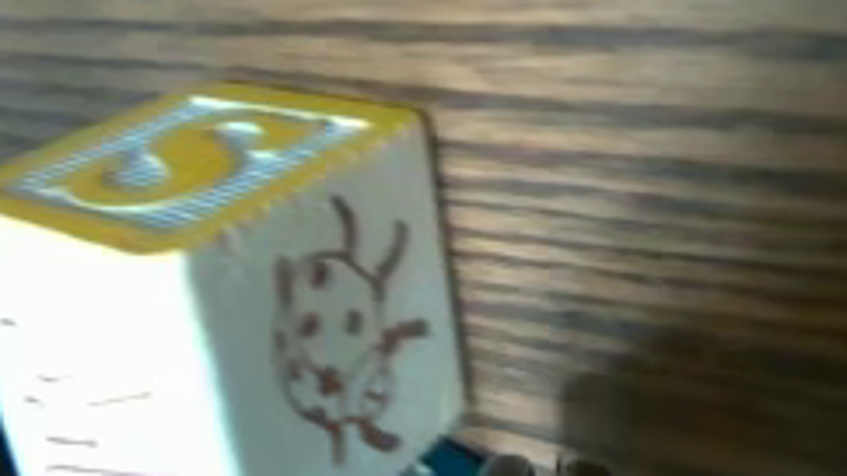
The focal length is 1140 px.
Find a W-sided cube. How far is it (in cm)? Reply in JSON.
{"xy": [194, 253], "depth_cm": 7.9}
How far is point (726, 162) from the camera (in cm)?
8.3
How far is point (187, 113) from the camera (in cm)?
10.5
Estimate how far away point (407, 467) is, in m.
0.10
